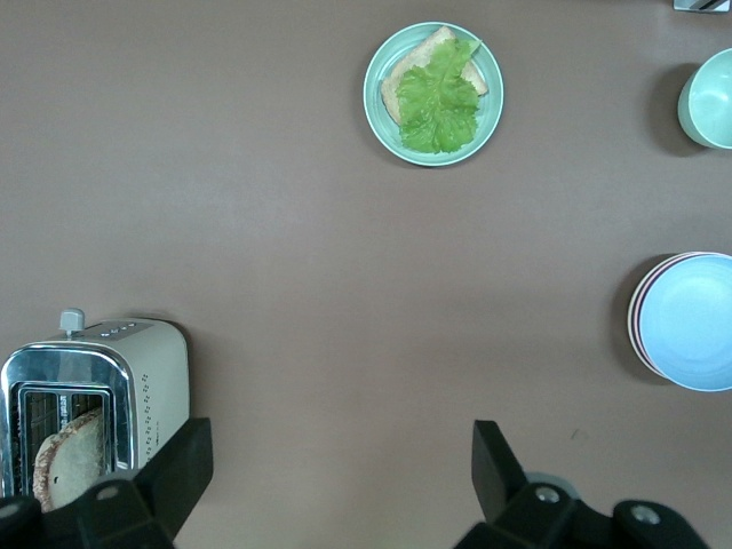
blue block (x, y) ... Not visible
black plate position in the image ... Not found
the spot at pixel (612, 175) distance from viewpoint ... 65.1cm
the blue plate located at (689, 321) observed depth ... 65.8cm
